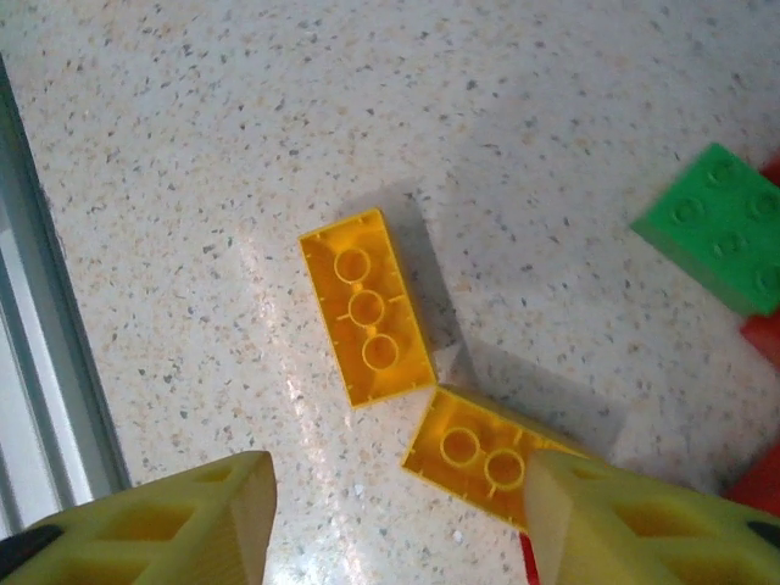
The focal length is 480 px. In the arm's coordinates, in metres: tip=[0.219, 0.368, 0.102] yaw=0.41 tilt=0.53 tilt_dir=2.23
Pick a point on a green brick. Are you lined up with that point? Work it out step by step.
Green brick: at (713, 224)
Going straight down, the gripper lands at: (428, 409)
Error right in the picture ~ 0.091 m
Error up in the picture ~ 0.059 m
Picture right, in the arm's axes = (cos(yaw), sin(yaw)) = (cos(0.41), sin(0.41)) = (0.917, 0.399)
Picture up, in the arm's axes = (-sin(yaw), cos(yaw)) = (-0.399, 0.917)
Move = error right * picture right + error up * picture up = 0.091 * (0.917, 0.399) + 0.059 * (-0.399, 0.917) = (0.060, 0.090) m
Target = tip + move = (0.219, 0.368) + (0.060, 0.090) = (0.279, 0.458) m
Length of the move = sqrt(0.060**2 + 0.090**2) = 0.108 m
Lined up (within 0.02 m)? 0.108 >= 0.02, so no
